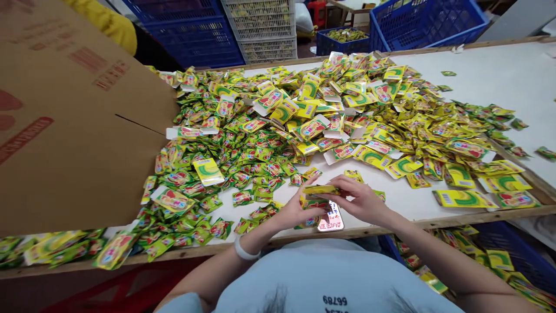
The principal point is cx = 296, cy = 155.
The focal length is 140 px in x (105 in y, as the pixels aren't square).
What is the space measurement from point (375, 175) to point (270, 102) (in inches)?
18.10

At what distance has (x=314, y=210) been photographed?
9.69 inches

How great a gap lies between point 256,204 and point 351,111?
19.90 inches

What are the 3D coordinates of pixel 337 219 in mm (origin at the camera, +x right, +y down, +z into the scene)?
(108, 224, 364)

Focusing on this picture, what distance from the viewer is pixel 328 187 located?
9.46 inches

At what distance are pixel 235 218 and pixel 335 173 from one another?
1.135 ft

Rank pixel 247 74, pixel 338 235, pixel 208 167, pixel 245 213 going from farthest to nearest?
pixel 247 74 > pixel 208 167 > pixel 245 213 > pixel 338 235

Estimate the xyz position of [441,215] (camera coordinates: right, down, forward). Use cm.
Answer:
(40.6, 22.5, 38.6)

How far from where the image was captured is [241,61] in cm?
141.0

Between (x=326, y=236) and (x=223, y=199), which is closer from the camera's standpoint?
(x=326, y=236)

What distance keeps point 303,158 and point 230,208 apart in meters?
0.30

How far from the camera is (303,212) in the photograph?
244mm

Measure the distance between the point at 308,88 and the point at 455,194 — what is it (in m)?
0.61

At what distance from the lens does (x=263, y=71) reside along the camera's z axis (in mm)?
811

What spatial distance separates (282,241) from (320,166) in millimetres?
289

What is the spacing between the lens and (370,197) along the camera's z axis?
0.22 m

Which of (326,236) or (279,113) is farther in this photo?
(279,113)

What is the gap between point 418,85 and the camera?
62.9 centimetres

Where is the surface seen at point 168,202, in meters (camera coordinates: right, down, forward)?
(-0.351, 0.172, 0.379)

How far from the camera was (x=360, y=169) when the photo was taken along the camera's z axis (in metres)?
0.45

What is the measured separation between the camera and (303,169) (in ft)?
1.52

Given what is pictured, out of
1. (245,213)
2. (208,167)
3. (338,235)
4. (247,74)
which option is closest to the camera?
(338,235)
